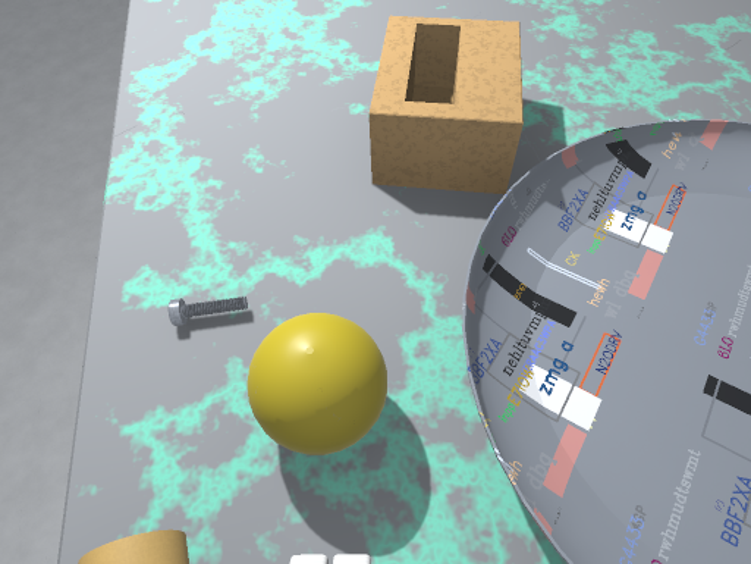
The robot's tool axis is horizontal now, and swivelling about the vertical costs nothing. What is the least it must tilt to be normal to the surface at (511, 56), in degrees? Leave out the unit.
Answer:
90
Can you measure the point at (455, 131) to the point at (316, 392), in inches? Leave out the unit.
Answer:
5
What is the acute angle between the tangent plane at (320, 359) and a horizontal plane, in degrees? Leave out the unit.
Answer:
10
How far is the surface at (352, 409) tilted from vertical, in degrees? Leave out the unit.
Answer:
33
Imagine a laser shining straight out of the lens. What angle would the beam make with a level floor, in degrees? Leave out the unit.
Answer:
56
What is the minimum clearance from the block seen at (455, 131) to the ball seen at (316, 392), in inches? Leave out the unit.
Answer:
4
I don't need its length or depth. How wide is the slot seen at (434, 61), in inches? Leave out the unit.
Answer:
1
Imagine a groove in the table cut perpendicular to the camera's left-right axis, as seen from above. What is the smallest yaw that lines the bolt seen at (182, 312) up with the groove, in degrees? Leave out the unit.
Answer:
84
